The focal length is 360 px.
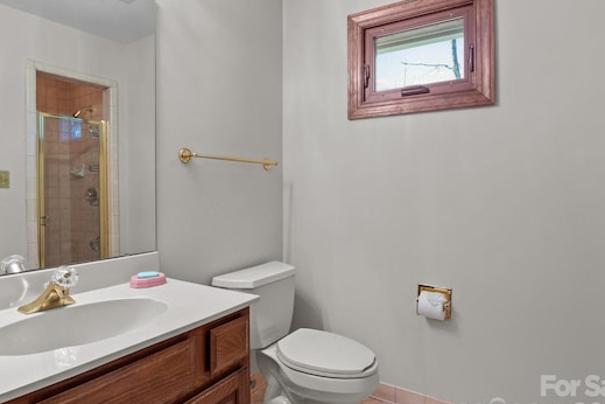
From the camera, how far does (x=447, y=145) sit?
1774mm

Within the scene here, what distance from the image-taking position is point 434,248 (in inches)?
71.4

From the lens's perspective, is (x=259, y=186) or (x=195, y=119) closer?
(x=195, y=119)

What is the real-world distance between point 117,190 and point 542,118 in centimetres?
177

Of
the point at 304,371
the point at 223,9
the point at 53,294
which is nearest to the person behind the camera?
the point at 53,294

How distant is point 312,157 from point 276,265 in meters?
0.66

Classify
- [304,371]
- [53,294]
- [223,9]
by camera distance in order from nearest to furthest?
1. [53,294]
2. [304,371]
3. [223,9]

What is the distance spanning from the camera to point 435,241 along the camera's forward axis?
1810mm

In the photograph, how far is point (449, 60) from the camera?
1802 millimetres

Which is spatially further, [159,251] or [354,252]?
[354,252]

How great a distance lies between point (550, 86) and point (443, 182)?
1.89 feet

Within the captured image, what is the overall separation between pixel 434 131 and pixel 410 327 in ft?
3.25

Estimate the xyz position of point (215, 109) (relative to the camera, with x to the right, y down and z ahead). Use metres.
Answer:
(-0.43, -0.45, 1.75)

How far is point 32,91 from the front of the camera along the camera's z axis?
3.58 feet

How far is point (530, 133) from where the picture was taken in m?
1.60

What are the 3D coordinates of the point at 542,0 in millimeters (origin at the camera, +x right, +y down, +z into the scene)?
(1011, -850, 1558)

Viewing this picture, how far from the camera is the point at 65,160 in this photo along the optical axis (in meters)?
1.19

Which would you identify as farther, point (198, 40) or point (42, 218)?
point (198, 40)

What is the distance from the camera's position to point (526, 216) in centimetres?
162

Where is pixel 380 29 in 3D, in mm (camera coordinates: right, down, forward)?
(413, -917, 1933)

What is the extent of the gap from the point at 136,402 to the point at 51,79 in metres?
1.01

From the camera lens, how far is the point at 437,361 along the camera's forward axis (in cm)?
183

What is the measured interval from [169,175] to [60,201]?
441mm
